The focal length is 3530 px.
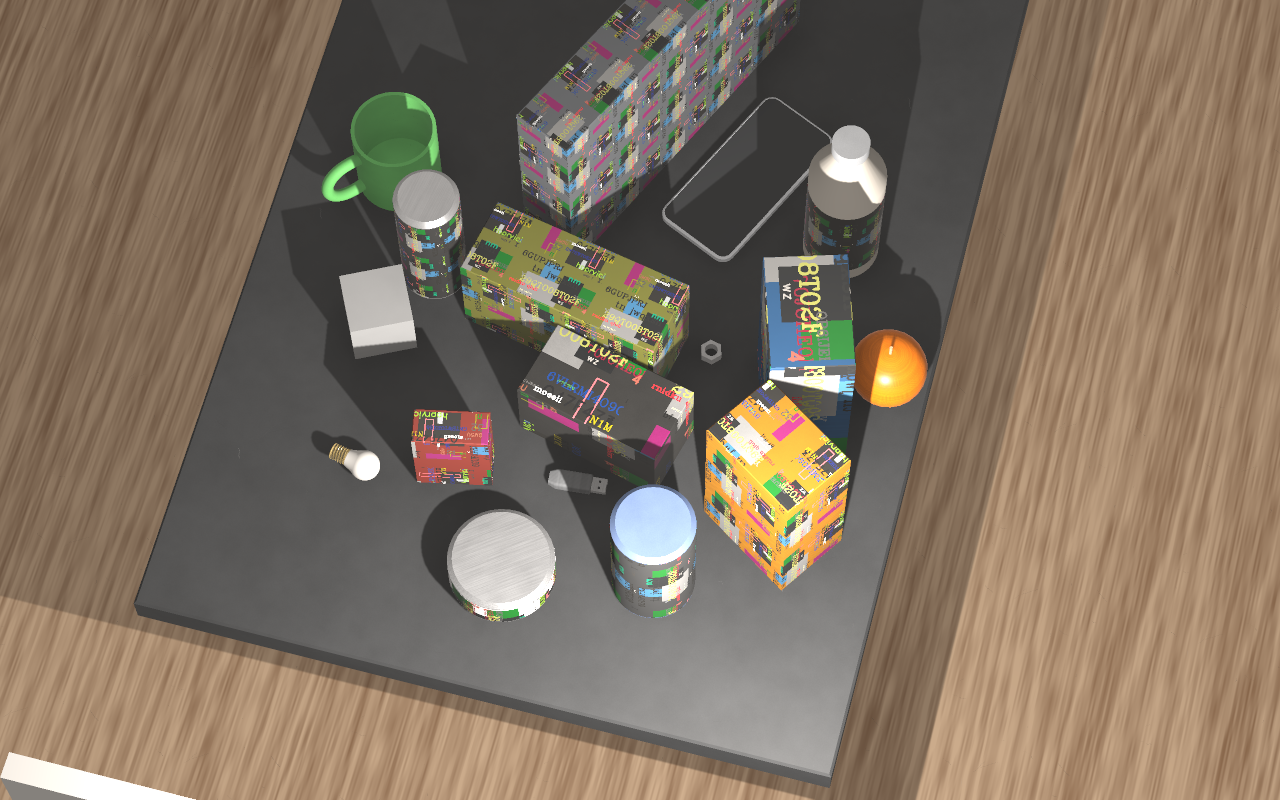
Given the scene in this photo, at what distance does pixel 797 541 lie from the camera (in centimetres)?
271.9

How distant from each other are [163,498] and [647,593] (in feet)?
3.485

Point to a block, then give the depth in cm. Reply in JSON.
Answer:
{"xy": [378, 311], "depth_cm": 283.5}

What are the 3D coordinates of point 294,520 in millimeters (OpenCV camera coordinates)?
(-275, 96, 2817)

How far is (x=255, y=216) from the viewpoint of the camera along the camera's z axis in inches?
149.58

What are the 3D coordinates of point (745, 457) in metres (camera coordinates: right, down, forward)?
(0.079, 0.043, 2.661)

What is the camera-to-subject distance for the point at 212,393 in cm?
286.3

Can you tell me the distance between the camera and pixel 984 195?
3.805 metres

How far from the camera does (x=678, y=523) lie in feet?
8.799

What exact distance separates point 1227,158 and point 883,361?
112.9 cm

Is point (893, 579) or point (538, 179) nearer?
point (538, 179)

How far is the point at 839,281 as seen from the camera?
8.870 ft

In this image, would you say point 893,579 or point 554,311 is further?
point 893,579

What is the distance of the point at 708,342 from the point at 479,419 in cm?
22.0

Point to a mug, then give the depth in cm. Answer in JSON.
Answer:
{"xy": [386, 148], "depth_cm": 295.0}

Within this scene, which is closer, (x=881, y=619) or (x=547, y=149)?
(x=547, y=149)

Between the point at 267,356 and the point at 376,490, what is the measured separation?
15.0 centimetres

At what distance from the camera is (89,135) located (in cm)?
384.1

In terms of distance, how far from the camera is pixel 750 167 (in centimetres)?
293.6
